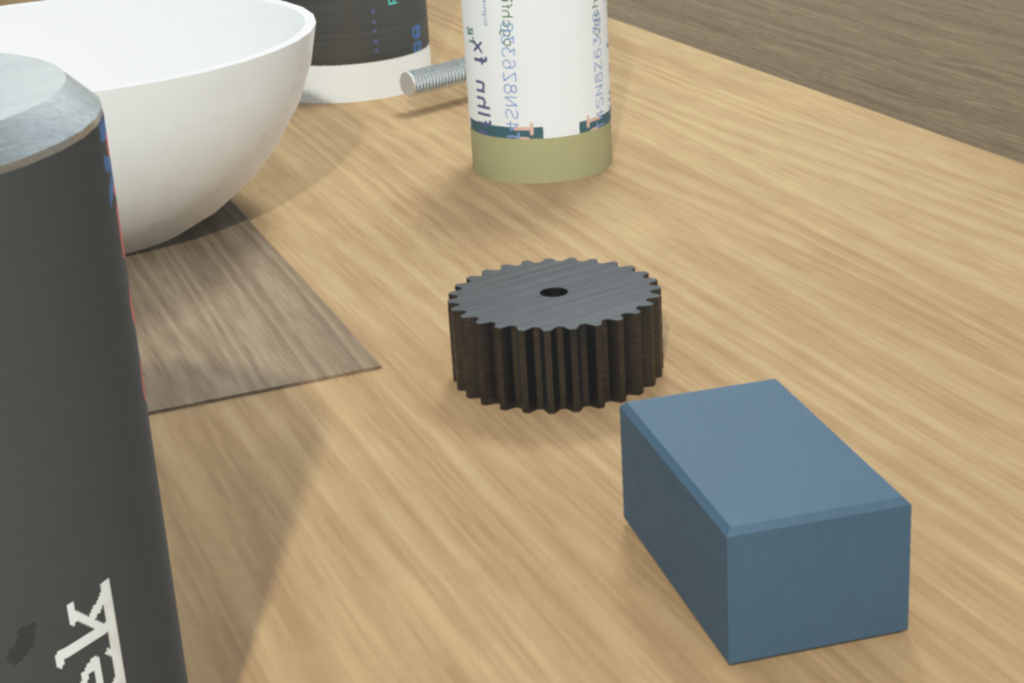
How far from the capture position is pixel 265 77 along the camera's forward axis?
48.8 cm

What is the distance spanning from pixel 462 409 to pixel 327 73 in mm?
318

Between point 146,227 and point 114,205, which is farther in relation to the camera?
point 146,227

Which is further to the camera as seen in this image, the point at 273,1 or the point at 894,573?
the point at 273,1

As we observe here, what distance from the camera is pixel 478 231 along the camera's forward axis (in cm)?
51.8

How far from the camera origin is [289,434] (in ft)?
1.268

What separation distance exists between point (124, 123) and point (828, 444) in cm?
23.5

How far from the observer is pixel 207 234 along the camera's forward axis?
0.528 meters

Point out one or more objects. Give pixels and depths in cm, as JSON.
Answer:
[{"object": "block", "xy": [765, 521], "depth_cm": 27.9}]

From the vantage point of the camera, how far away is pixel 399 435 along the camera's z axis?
38.3 cm

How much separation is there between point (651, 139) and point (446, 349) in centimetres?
20.1

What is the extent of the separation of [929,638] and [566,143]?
295 millimetres

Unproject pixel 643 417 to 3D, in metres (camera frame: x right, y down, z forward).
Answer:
(0.024, 0.014, 0.320)

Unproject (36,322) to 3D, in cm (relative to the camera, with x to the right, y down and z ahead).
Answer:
(-5.8, -0.2, 21.1)

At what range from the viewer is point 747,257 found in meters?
0.481

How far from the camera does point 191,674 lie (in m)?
0.295

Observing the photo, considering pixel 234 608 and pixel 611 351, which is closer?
pixel 234 608

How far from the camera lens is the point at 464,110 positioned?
2.167 ft
